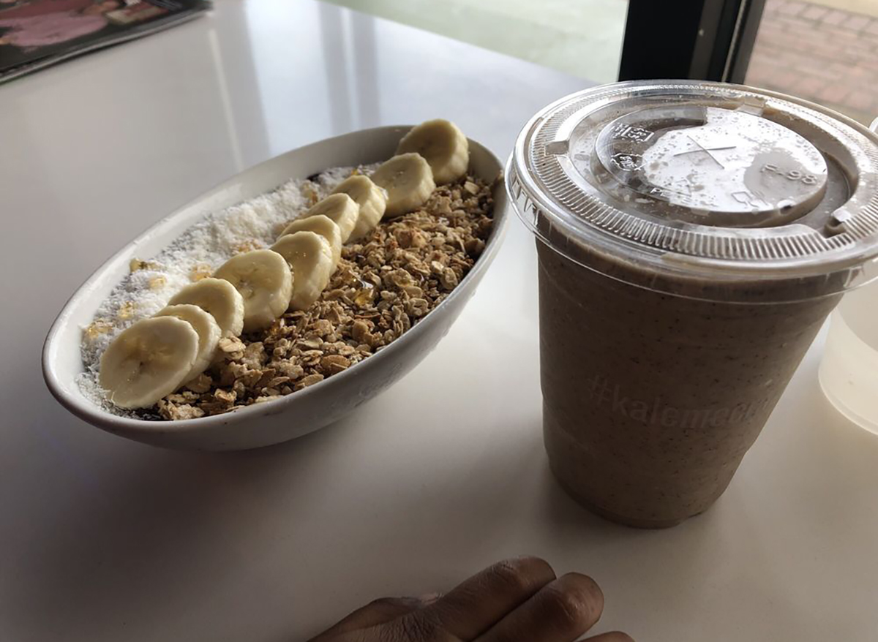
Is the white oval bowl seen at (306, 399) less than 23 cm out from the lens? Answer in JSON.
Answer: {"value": false}
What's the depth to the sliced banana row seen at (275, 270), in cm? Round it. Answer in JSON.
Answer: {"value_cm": 40}
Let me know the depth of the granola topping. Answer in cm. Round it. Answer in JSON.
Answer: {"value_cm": 41}
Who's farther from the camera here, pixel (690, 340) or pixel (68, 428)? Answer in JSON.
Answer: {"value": "pixel (68, 428)"}
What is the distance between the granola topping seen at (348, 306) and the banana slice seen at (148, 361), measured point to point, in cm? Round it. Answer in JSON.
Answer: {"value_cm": 8}
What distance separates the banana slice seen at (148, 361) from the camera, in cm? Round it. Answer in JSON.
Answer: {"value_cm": 38}
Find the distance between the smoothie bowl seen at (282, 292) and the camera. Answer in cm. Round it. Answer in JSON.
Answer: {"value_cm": 40}
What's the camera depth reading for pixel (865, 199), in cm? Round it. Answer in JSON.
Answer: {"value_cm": 32}
